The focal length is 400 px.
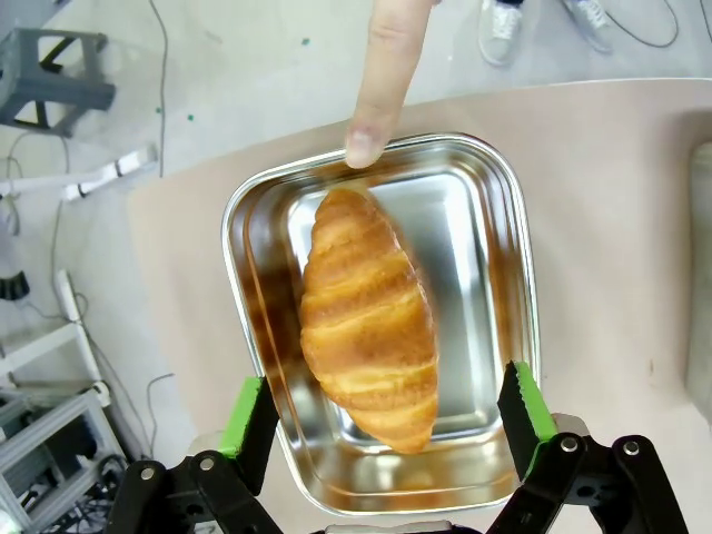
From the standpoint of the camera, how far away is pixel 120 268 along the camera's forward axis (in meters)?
1.31

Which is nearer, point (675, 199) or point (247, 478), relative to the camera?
point (247, 478)

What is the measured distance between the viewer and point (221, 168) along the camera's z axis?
0.22 meters

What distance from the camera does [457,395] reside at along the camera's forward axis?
22.7 centimetres

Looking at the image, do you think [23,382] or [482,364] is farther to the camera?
[23,382]

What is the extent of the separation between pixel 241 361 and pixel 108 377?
1.59m

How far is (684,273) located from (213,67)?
130.0 centimetres

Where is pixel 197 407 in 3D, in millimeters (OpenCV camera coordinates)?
(-116, 98, 267)

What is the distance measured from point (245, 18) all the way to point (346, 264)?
1223 mm

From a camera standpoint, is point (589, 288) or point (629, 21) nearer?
point (589, 288)

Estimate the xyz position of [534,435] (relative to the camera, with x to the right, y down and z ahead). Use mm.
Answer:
(48, 44, 96)

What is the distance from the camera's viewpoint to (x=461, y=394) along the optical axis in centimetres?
22.7

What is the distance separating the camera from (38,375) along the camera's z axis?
5.107 ft

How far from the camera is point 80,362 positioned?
144.2 centimetres

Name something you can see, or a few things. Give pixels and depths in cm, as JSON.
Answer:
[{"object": "bread", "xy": [367, 317], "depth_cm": 18.0}, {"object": "container", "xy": [250, 279], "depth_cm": 18.5}]

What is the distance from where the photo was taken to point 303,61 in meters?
1.05

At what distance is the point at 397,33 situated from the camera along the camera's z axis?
4.52 inches

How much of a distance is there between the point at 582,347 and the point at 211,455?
0.20 m
